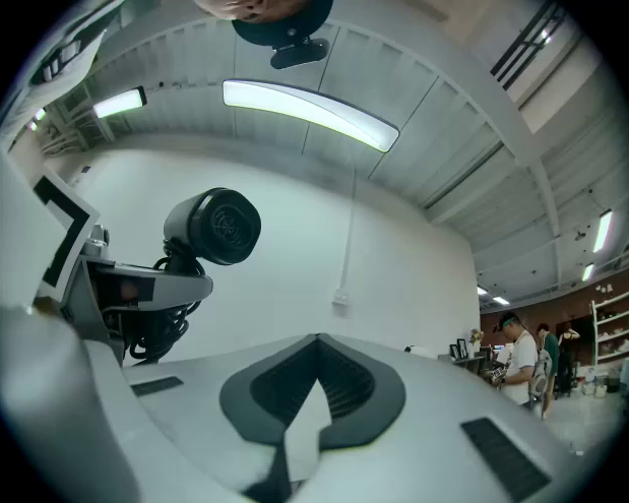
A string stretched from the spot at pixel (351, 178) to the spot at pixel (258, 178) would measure 82.6 cm.
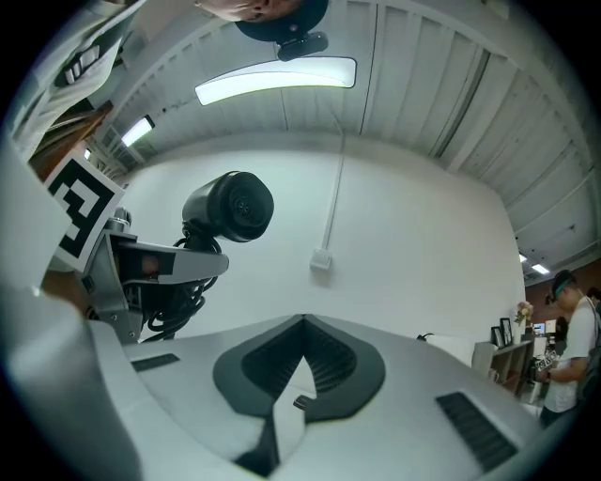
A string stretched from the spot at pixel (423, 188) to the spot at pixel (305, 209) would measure 85.3 cm.
